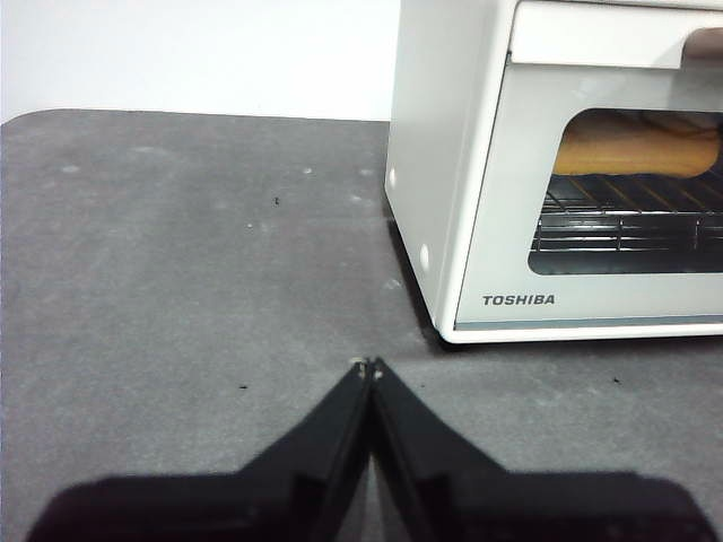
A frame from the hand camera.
**Question:** Find the distance between the surface at 472,412 and the camera. Answer in inches.
**Answer:** 11.0 in.

**Question:** What's the spatial distance between the surface at 37,445 and the surface at 472,412? Answer in inches.
**Answer:** 8.6 in.

**Question:** Work out whether the surface at 73,412 or the surface at 183,279 is the more distant one.
**Answer:** The surface at 183,279.

**Question:** What's the length of the vector from the surface at 275,129 to the surface at 73,412? Answer in inches.
**Answer:** 19.0 in.

**Question:** The surface at 37,445 closer than 5 in to the lens? (Y/N)
**Answer:** N.

**Question:** Checking: how far is the surface at 115,274 from the surface at 183,279? Answer in inches.
**Answer:** 1.9 in.

